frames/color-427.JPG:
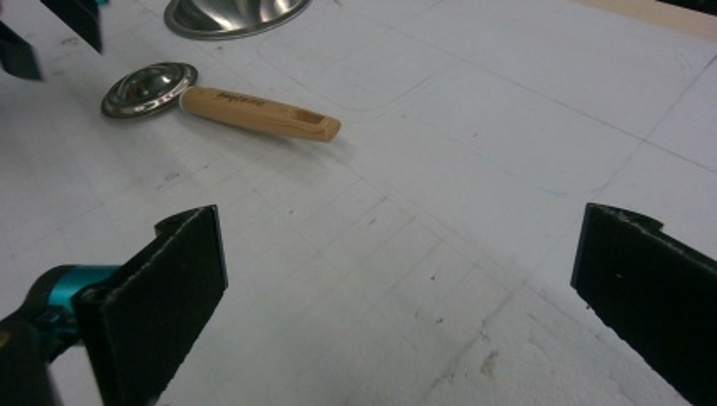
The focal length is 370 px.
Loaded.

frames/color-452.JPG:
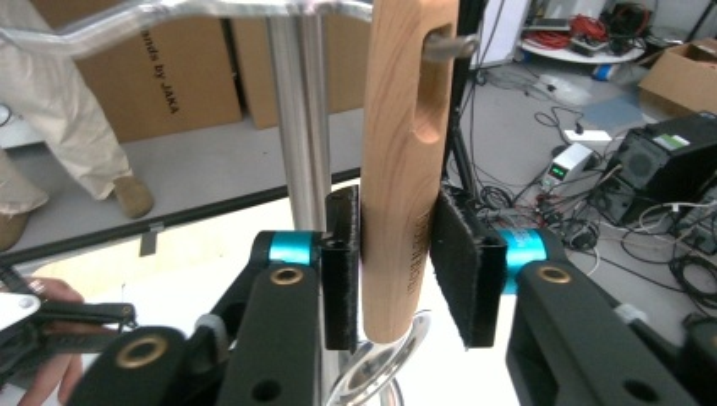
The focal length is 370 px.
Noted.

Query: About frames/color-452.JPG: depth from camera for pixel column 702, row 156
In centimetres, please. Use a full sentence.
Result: Relative to the camera, pixel column 702, row 156 sits at a depth of 121.2 centimetres.
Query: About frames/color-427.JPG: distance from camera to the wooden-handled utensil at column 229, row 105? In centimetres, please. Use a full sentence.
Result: Measured from the camera, the wooden-handled utensil at column 229, row 105 is 22.6 centimetres away.
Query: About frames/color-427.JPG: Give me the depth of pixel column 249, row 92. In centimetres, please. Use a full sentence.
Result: The range from the camera to pixel column 249, row 92 is 26.8 centimetres.
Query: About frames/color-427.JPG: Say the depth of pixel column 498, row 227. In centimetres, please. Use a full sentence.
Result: Pixel column 498, row 227 sits 18.2 centimetres from the camera.
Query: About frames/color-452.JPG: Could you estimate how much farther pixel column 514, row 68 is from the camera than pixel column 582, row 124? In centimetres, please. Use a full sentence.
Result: Behind pixel column 582, row 124, at a greater camera distance, sits pixel column 514, row 68, by 42.8 centimetres.
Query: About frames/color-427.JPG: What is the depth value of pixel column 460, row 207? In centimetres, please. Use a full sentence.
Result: The camera's distance to pixel column 460, row 207 comes out to 19.1 centimetres.
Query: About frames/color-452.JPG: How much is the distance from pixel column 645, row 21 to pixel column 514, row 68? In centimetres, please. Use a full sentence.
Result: The Euclidean distance from pixel column 645, row 21 to pixel column 514, row 68 measures 86.4 centimetres.
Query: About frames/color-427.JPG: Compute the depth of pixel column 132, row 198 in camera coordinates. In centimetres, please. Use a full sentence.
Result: The camera sees pixel column 132, row 198 at a depth of 21.3 centimetres.
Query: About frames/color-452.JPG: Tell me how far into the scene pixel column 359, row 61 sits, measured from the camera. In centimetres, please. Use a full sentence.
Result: The camera's distance to pixel column 359, row 61 comes out to 183.3 centimetres.
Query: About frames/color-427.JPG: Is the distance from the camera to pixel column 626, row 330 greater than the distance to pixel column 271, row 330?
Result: Nope
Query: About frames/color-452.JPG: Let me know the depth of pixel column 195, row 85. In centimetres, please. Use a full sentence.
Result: Pixel column 195, row 85 has a depth from the camera of 163.9 centimetres.
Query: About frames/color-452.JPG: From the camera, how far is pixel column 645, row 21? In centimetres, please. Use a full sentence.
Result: Pixel column 645, row 21 has a depth from the camera of 230.4 centimetres.
